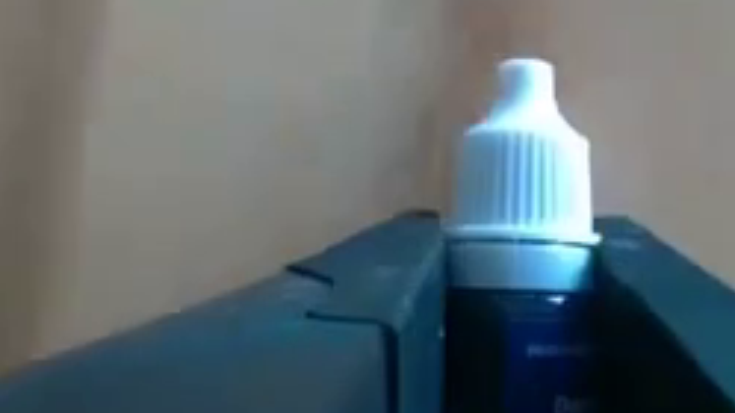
line length the small dark-blue vial near (x=523, y=399) to the white cap near (x=523, y=160): 23 mm
the white cap depth value: 94 mm
the white cap width estimate: 13 mm
depth at the small dark-blue vial: 89 mm
